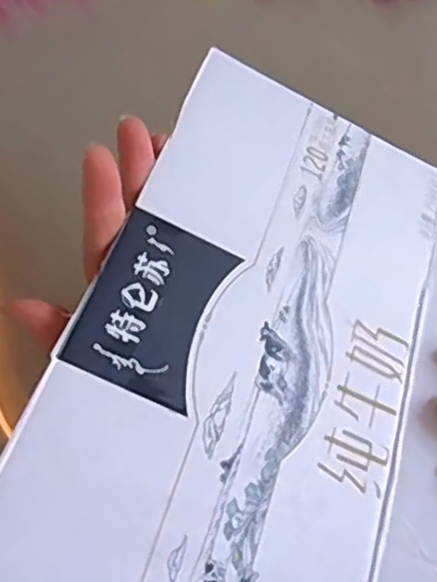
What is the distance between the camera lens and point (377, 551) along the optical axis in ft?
0.886

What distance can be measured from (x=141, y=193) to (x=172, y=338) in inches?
2.54

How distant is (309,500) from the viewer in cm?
27.0

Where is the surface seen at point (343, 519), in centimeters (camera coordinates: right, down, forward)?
(4.8, 8.7, 27.1)

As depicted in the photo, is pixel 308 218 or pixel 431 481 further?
pixel 308 218

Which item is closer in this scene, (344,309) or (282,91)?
(344,309)

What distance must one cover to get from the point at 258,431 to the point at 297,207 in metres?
0.105

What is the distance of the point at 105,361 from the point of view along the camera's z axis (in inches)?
10.23

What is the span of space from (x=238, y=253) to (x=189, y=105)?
76 millimetres

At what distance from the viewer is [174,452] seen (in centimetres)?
26.0

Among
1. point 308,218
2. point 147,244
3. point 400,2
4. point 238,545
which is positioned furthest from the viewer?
point 400,2

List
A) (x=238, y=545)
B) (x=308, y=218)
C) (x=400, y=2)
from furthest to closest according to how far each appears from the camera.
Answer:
(x=400, y=2), (x=308, y=218), (x=238, y=545)

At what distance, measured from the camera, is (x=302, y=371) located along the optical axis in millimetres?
288

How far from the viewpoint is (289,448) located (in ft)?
0.900

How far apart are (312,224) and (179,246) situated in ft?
0.222

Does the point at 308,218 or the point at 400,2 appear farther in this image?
the point at 400,2

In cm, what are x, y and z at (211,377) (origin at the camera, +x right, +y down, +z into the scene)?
(-0.3, 3.3, 27.3)

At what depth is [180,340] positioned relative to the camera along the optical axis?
10.75 inches

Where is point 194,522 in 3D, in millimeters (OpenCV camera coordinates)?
(-8, 81, 254)

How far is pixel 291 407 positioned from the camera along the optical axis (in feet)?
0.921

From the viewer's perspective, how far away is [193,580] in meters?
0.246

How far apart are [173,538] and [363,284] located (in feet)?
0.454
